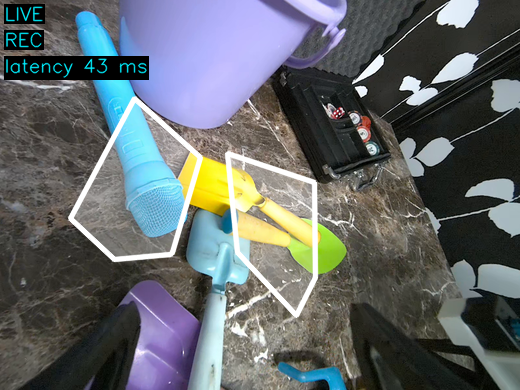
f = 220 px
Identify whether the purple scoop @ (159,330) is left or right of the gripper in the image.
left
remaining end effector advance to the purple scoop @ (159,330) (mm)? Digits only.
45
